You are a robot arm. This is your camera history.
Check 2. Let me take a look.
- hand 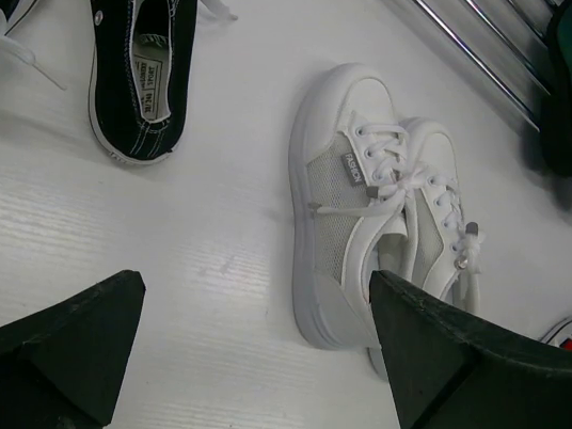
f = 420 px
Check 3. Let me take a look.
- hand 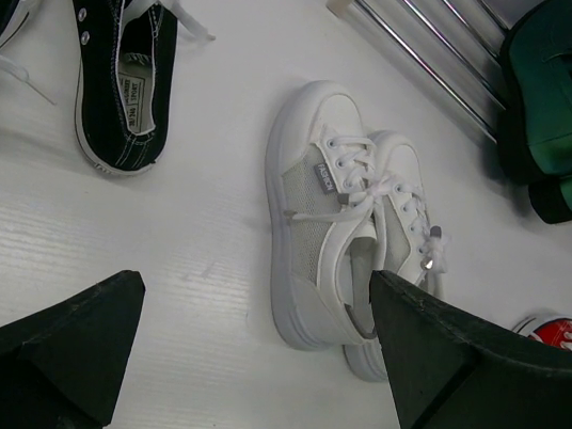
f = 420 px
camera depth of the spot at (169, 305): 31.1 centimeters
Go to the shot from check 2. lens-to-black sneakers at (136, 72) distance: 24.5 centimeters
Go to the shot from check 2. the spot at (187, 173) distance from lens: 31.4 centimeters
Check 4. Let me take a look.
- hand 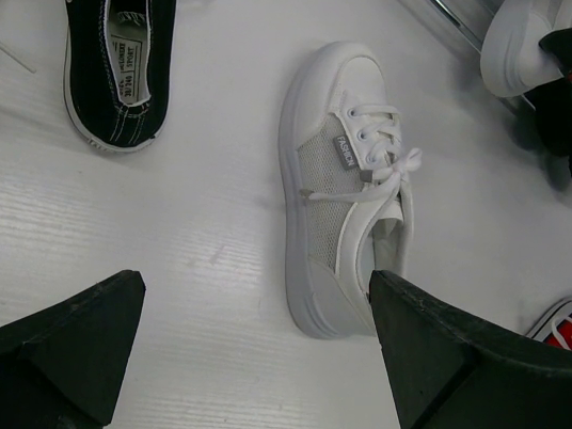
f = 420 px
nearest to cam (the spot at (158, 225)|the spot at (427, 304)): The spot at (427, 304)
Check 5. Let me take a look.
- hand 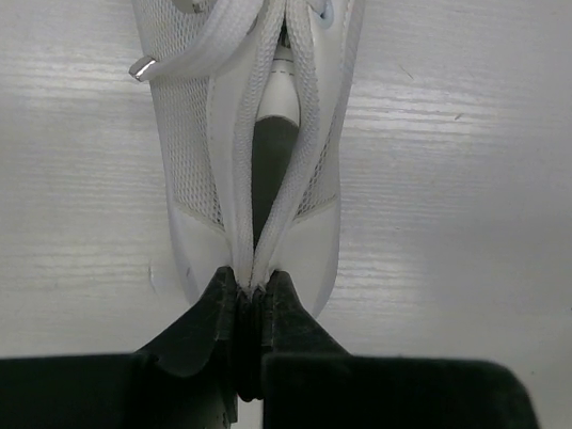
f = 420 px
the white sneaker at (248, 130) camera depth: 11.1 centimeters
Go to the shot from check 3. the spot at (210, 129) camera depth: 35.8 centimeters
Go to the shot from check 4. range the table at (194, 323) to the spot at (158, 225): 7.4 centimeters
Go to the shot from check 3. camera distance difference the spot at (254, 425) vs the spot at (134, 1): 6.2 centimeters
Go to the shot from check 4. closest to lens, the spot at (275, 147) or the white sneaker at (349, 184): The white sneaker at (349, 184)
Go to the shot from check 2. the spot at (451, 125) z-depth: 46.5 centimeters
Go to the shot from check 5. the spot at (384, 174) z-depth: 19.3 centimeters
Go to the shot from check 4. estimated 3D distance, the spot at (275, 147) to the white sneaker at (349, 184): 7.7 centimeters
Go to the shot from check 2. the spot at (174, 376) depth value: 28.7 centimeters
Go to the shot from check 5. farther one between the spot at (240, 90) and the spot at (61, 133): The spot at (61, 133)
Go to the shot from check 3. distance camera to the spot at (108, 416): 11.4 centimeters
